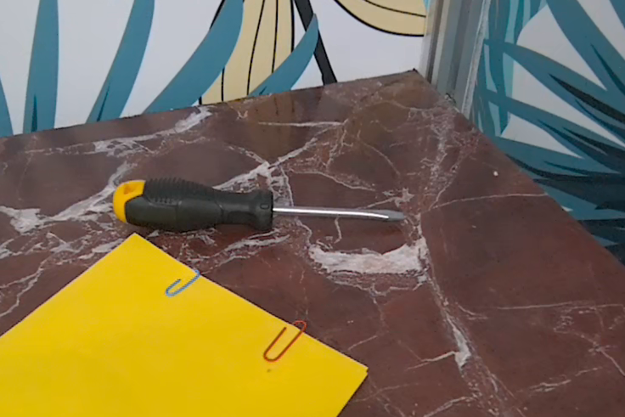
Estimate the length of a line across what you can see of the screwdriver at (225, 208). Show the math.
Real span ≈ 16.1 cm
Edges: (112, 201), (399, 219)
Apparent span = √((399 - 112)² + (219 - 201)²) = 288 px
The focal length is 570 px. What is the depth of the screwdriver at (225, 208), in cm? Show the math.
Distance = focal length × real span / apparent span = 570 × 16.1 / 288 = 31.9 cm
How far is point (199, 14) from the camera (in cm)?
41.3
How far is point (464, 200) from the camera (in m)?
0.350
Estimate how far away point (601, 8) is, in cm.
34.4
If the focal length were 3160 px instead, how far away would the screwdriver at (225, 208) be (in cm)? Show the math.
Distance = focal length × real span / apparent span = 3160 × 16.1 / 288 = 176.7 cm
